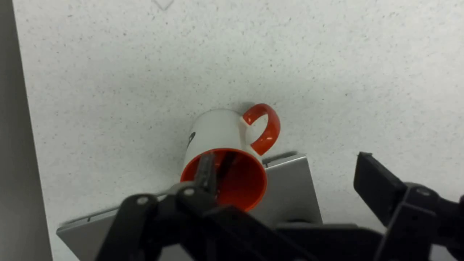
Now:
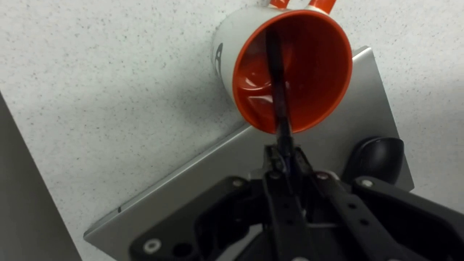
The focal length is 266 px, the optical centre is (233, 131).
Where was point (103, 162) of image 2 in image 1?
[87, 181]
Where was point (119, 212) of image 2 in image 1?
[88, 221]
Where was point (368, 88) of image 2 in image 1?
[300, 184]
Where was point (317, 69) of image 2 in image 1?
[249, 170]
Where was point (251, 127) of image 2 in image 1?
hidden
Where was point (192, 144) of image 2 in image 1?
[158, 186]
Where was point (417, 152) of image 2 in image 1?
hidden
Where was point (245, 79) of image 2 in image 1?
hidden
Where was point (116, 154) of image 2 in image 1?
[98, 178]
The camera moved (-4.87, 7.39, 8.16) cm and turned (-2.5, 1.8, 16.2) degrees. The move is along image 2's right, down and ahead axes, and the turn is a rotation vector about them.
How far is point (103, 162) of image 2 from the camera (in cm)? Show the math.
In image 1: (87, 181)
Lens distortion: small
Without the rotation = (87, 181) rotated by (2.5, -1.8, -16.2) degrees = (96, 210)
Shift in y = 210 - 162 = 48 px
Pixels from centre = 210 - 131 = 79 px
Depth = (focal length × move down - pixels from centre × move ahead) / shift = (266 × 7.39 - 79 × 8.16) / 48 = (1965.74 - 644.64) / 48 = 1321.1 / 48 = 27.5 cm
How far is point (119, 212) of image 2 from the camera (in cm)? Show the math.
In image 1: (88, 221)
Lens distortion: small
Without the rotation = (88, 221) rotated by (2.5, -1.8, -16.2) degrees = (109, 247)
Shift in y = 247 - 212 = 35 px
Pixels from centre = 247 - 131 = 116 px
Depth = (focal length × move down - pixels from centre × move ahead) / shift = (266 × 7.39 - 116 × 8.16) / 35 = (1965.74 - 946.56) / 35 = 1019.18 / 35 = 29.1 cm
